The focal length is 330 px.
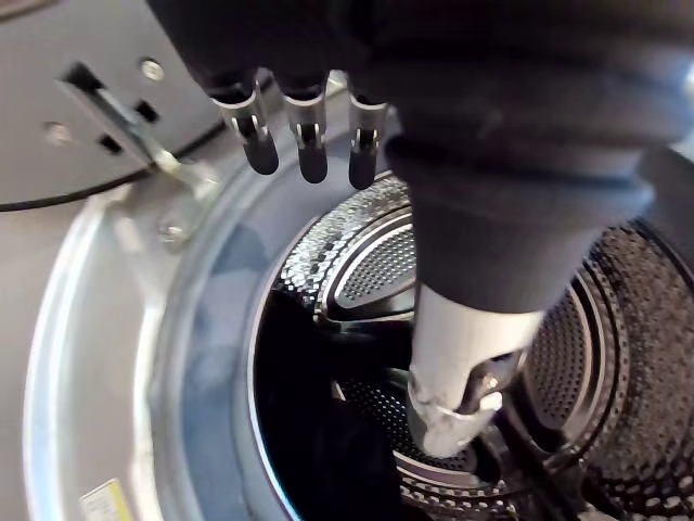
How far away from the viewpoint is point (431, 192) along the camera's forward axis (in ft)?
0.147

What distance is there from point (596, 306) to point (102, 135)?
560 millimetres

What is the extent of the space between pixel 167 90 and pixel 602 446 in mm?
641

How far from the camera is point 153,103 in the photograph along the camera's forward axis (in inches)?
5.21

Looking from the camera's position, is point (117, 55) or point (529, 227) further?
point (117, 55)

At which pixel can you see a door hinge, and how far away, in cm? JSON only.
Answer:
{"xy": [126, 119], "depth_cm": 13.4}

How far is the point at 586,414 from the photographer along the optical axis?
0.505m

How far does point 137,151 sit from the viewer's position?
14.2 cm

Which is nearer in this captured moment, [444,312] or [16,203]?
[444,312]

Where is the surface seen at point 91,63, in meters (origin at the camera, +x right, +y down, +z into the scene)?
(-0.096, -0.075, 0.119)

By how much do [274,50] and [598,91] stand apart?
47 millimetres

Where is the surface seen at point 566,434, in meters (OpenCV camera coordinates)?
(0.340, 0.263, 0.527)

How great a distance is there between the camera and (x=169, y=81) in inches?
5.06

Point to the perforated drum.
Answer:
(374, 267)

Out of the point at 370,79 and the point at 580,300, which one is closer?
the point at 370,79

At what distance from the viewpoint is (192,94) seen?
13.5 cm

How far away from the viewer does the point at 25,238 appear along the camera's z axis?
15.8 centimetres

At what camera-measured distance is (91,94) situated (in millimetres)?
125

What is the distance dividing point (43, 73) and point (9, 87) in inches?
0.58
